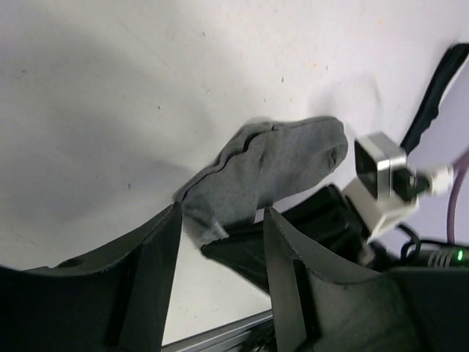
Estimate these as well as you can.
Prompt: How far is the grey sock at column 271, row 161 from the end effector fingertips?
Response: From the end effector fingertips to the grey sock at column 271, row 161 it is 11.9 cm.

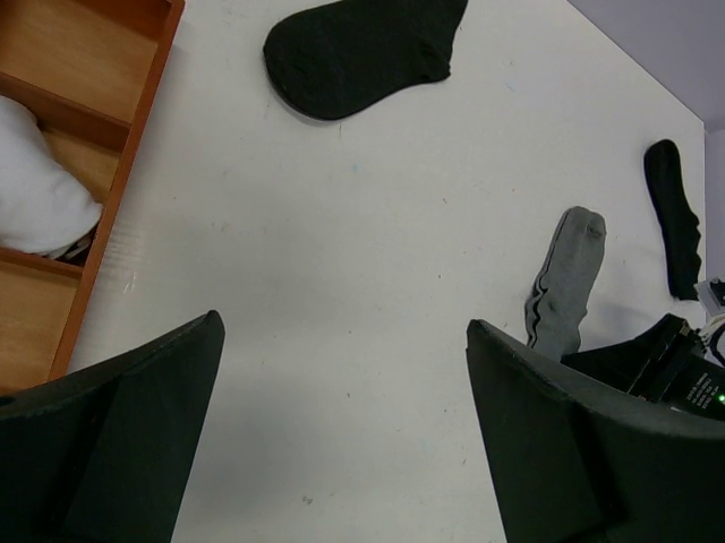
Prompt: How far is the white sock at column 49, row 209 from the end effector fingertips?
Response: From the end effector fingertips to the white sock at column 49, row 209 it is 17.0 cm.

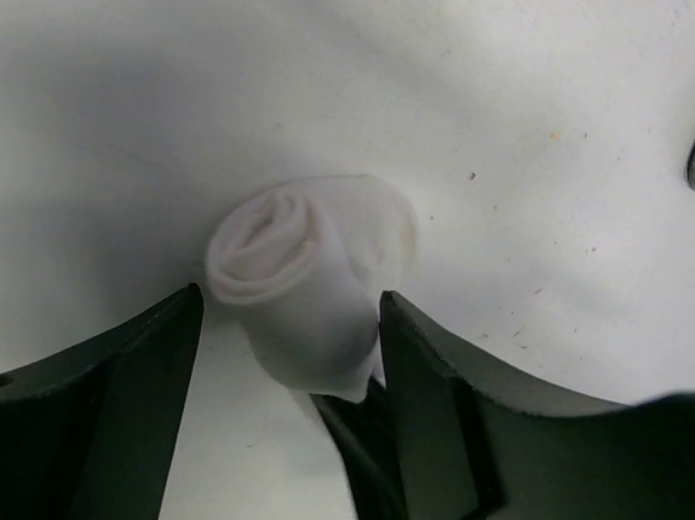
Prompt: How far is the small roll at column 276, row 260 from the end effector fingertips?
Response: From the end effector fingertips to the small roll at column 276, row 260 it is 1.6 cm.

